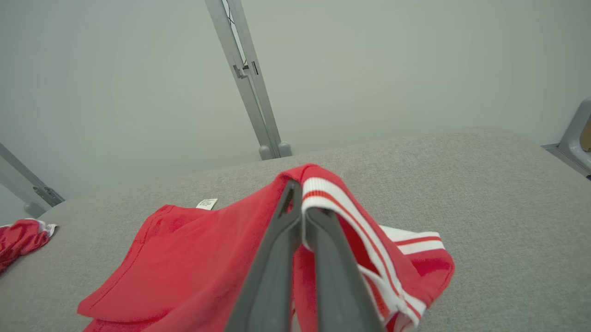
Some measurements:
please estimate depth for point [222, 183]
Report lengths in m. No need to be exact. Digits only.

0.44

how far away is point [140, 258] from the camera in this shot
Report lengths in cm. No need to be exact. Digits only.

32

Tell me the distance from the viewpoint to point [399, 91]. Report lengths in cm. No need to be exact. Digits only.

65

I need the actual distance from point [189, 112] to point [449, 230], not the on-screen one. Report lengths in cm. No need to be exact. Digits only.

73

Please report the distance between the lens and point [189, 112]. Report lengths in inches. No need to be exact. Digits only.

28

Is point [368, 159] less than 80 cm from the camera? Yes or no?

Yes

